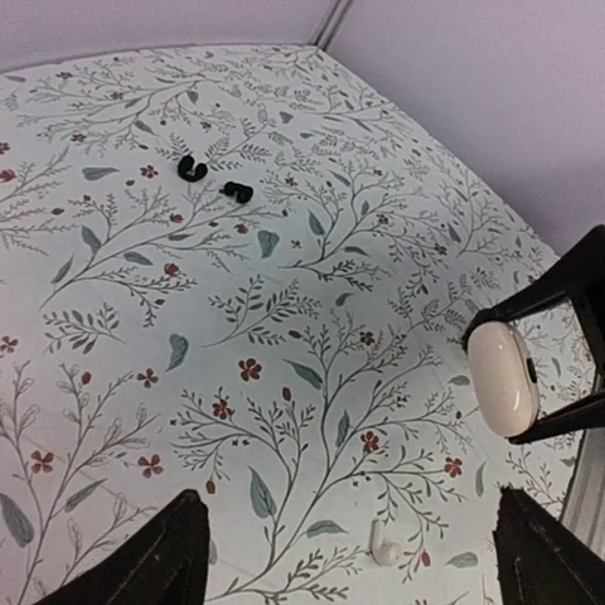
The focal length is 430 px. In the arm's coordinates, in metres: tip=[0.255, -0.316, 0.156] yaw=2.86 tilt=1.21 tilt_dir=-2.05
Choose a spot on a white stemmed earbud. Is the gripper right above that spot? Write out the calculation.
White stemmed earbud: at (385, 551)
Where the gripper would land: (218, 557)
Gap right in the picture ≈ 0.101 m
Gap up in the picture ≈ 0.014 m
Picture right, in the arm's axes = (cos(yaw), sin(yaw)) = (cos(2.86), sin(2.86)) = (-0.961, 0.278)
Picture up, in the arm's axes = (-sin(yaw), cos(yaw)) = (-0.278, -0.961)
Move = gap right × picture right + gap up × picture up = 0.101 × (-0.961, 0.278) + 0.014 × (-0.278, -0.961) = (-0.101, 0.015) m
Target = tip + move = (0.255, -0.316) + (-0.101, 0.015) = (0.154, -0.301) m
Distance to move = √((-0.101)² + 0.015²) = 0.102 m
Lined up (within 0.02 m)? 0.102 ≥ 0.02, so no
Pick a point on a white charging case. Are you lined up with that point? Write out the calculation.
White charging case: at (499, 362)
Where the gripper would land: (218, 557)
Gap right in the picture ≈ 0.077 m
Gap up in the picture ≈ 0.072 m
Picture right, in the arm's axes = (cos(yaw), sin(yaw)) = (cos(2.86), sin(2.86)) = (-0.961, 0.278)
Picture up, in the arm's axes = (-sin(yaw), cos(yaw)) = (-0.278, -0.961)
Move = gap right × picture right + gap up × picture up = 0.077 × (-0.961, 0.278) + 0.072 × (-0.278, -0.961) = (-0.094, -0.048) m
Target = tip + move = (0.255, -0.316) + (-0.094, -0.048) = (0.161, -0.364) m
Distance to move = √((-0.094)² + (-0.048)²) = 0.106 m
Lined up (within 0.02 m)? 0.106 ≥ 0.02, so no
